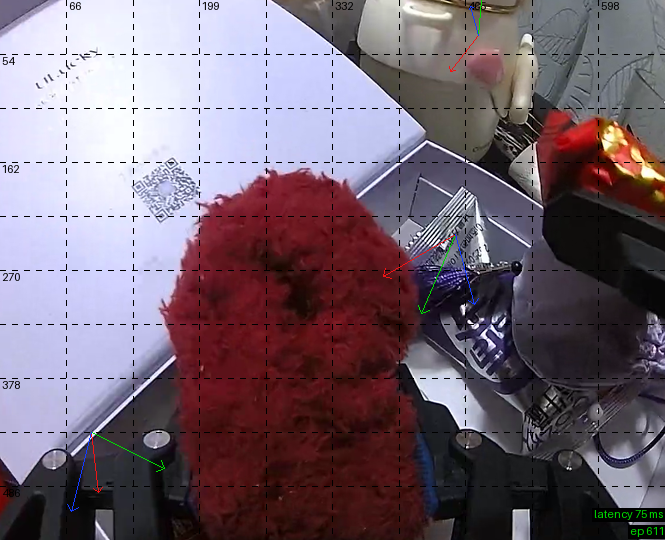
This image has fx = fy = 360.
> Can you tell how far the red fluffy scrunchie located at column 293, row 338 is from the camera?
Approx. 0.067 m
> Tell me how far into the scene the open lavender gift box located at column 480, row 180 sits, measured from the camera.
Approx. 0.151 m
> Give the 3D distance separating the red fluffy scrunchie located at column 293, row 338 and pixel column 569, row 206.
Approx. 0.065 m
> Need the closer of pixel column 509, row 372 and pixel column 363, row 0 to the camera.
Pixel column 509, row 372
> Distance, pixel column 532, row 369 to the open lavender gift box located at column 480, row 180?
Approx. 0.087 m
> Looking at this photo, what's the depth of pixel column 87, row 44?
Approx. 0.114 m
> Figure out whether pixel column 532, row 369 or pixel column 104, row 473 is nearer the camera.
Pixel column 104, row 473
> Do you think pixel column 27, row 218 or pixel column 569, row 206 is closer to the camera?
Pixel column 569, row 206
